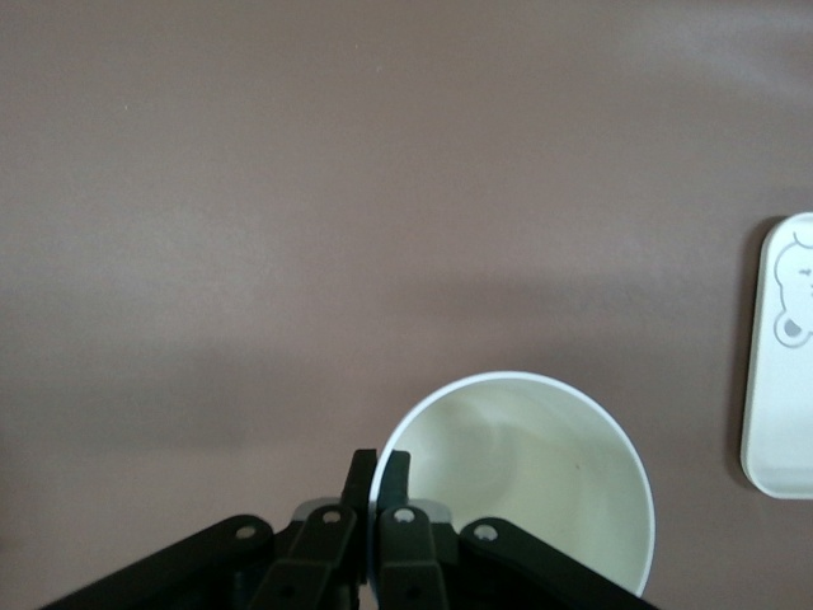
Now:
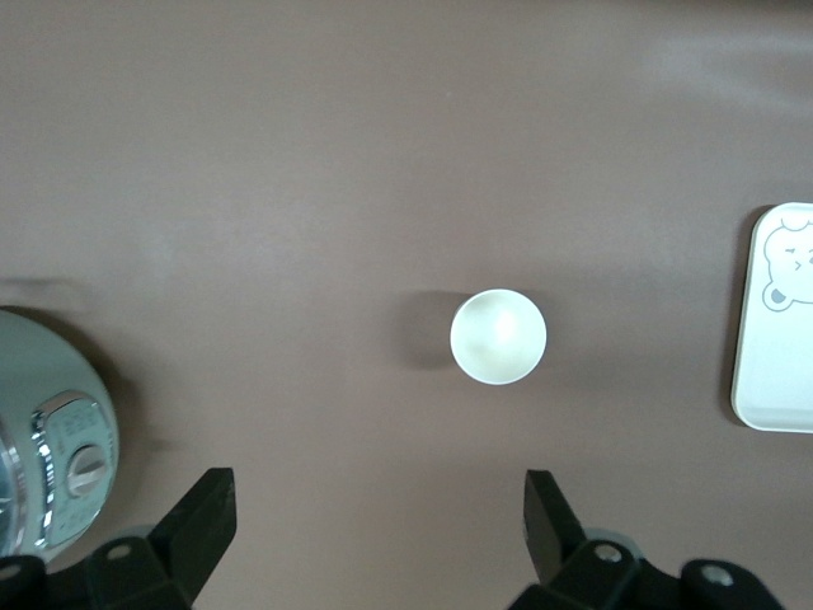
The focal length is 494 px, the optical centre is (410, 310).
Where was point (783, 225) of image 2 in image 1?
[796, 241]
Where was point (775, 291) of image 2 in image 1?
[789, 322]
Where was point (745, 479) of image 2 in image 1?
[759, 558]
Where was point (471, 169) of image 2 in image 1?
[411, 167]
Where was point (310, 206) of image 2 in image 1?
[195, 213]
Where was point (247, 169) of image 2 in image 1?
[106, 163]
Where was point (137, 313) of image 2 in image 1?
out of view
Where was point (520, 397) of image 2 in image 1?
hidden
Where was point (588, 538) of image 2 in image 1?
on the gripper
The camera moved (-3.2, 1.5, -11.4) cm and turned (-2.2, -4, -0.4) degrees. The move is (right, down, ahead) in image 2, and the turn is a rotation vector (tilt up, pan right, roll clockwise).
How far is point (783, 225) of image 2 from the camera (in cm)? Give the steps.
Same point in image 1: (796, 241)
Lens distortion: small
With the camera's turn undone = (796, 241) rotated by (2.2, 4, 0.4) degrees = (858, 220)
Shift in x = 858 - 783 = 75 px
Pixels from centre = 858 - 410 = 448 px
Depth = (focal length · move right - pixels from centre · move ahead) / shift = (494 · (-3.2) - 448 · (-11.4)) / 75 = (-1580.8 - (-5107.2)) / 75 = 3526.4 / 75 = 47.0 cm
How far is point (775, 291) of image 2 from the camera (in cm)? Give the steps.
Same point in image 1: (789, 322)
Lens distortion: small
With the camera's turn undone = (789, 322) rotated by (2.2, 4, 0.4) degrees = (847, 306)
Shift in x = 847 - 775 = 72 px
Pixels from centre = 847 - 410 = 437 px
Depth = (focal length · move right - pixels from centre · move ahead) / shift = (494 · (-3.2) - 437 · (-11.4)) / 72 = (-1580.8 - (-4981.8)) / 72 = 3401 / 72 = 47.2 cm
